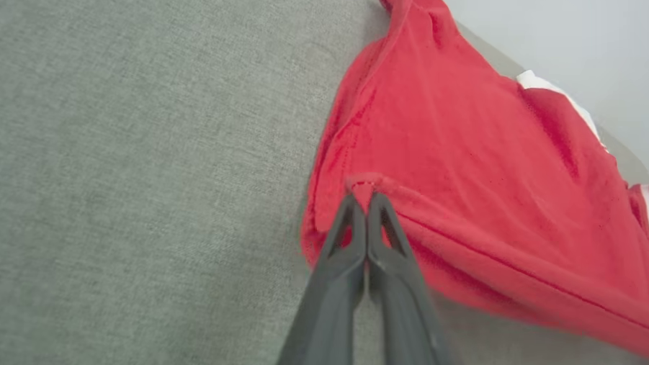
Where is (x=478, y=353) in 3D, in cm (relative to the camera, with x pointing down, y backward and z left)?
(9.6, -18.4, -8.7)

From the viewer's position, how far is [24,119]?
137 mm

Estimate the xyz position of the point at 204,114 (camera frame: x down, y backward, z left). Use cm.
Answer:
(-3.3, -17.0, 5.6)

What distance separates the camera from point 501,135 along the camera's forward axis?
283 millimetres

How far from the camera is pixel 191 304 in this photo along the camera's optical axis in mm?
137

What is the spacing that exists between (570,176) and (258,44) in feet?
1.030

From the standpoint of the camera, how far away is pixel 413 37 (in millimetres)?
278

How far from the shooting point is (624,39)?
0.609 m

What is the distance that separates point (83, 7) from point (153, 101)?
57 mm

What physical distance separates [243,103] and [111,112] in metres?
0.058

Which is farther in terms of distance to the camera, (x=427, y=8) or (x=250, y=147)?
(x=427, y=8)

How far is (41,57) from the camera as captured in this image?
0.150 metres

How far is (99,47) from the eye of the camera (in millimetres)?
162

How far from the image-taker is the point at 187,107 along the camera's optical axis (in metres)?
0.167

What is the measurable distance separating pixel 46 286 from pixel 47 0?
0.420 feet

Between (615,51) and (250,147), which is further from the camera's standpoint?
(615,51)

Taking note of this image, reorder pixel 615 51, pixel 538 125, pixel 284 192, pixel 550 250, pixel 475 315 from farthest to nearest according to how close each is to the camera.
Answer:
pixel 615 51 > pixel 538 125 > pixel 550 250 > pixel 475 315 > pixel 284 192

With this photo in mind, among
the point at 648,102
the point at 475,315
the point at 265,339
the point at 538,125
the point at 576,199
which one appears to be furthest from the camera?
the point at 648,102

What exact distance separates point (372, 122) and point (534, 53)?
0.620 meters

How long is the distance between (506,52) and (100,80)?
0.710m

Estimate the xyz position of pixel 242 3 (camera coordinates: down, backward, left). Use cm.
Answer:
(-10.9, -21.6, 4.9)

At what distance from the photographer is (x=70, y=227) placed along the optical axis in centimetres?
13.0

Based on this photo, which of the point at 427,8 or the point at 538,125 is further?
the point at 538,125
